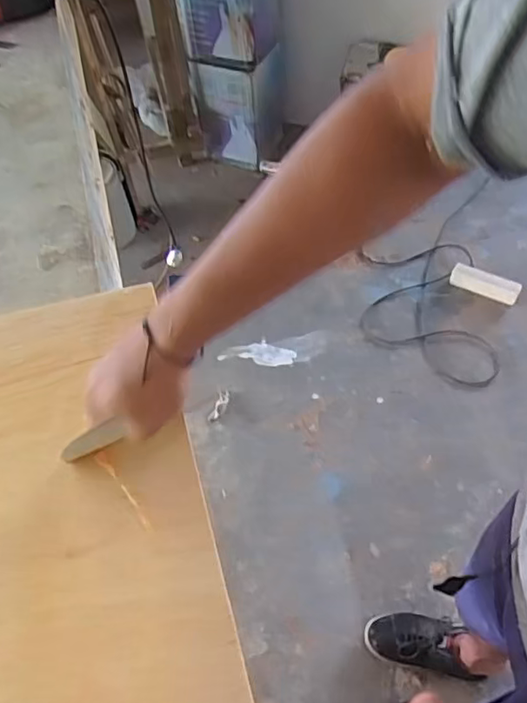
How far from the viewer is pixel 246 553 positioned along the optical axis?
1.28 m

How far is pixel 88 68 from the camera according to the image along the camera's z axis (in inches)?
62.21

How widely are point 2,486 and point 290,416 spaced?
1.03 m

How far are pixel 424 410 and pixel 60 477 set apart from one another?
1144 mm

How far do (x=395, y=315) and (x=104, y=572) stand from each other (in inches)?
54.41

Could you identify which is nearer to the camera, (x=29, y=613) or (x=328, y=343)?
(x=29, y=613)

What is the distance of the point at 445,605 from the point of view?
118.4 centimetres

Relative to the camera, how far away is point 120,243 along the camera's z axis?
74.46 inches

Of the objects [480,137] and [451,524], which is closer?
[480,137]

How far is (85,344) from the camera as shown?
63.0cm

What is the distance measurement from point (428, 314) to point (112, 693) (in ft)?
4.79

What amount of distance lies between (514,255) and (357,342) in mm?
546

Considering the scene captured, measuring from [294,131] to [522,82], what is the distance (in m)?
1.98

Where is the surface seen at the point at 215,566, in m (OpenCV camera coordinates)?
(-0.041, 0.186, 0.475)

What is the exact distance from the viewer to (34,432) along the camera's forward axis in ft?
1.84

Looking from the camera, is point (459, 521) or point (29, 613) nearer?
point (29, 613)

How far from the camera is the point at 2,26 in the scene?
107.6 cm

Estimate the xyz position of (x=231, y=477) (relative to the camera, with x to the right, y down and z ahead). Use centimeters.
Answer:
(-7.8, 31.9, 140.1)

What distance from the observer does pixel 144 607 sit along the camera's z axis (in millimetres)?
457

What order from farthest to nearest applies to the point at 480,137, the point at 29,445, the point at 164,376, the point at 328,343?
the point at 328,343 > the point at 29,445 > the point at 164,376 > the point at 480,137

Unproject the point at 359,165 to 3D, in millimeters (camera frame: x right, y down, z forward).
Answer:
(58, -109, 350)

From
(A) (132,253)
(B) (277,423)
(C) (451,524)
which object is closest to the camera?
(C) (451,524)

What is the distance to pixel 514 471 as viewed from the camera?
137.2 cm
